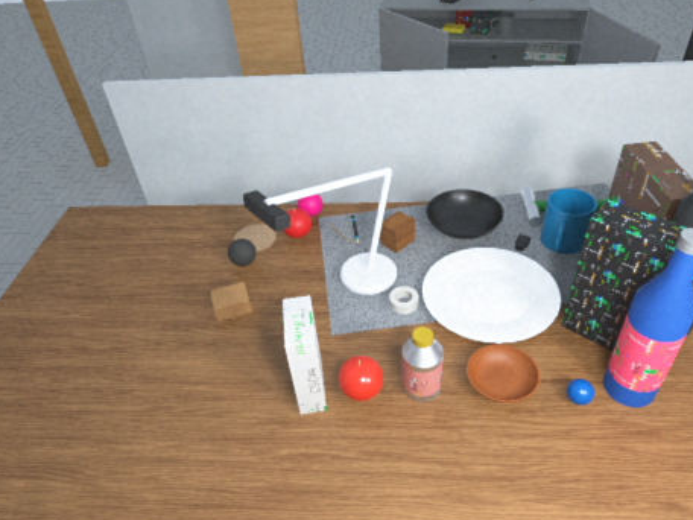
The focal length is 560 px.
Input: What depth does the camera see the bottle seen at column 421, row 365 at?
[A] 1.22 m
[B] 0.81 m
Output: B
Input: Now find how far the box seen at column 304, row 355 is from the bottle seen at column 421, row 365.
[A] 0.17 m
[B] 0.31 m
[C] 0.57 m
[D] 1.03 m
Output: A
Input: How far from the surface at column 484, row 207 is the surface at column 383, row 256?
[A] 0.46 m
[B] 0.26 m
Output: B
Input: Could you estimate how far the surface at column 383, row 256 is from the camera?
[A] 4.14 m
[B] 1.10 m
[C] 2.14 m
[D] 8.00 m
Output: B
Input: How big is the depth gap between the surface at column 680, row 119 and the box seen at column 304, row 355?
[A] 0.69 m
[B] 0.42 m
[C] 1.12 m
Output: A
